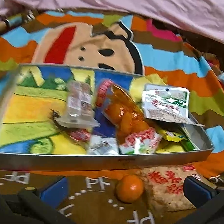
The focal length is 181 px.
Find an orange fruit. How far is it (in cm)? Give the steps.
Pixel: (130, 187)
Edge pixels: (117, 198), (141, 179)
Size in pixels = sqrt((141 - 117)^2 + (198 - 179)^2) = 31 px
Actual size: about 3.7 cm
Depth = focal length * actual size / size in pixels = 181 * 3.7 / 31 = 21.6 cm
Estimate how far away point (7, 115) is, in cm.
25.1
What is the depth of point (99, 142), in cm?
25.9
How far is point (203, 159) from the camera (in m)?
0.29
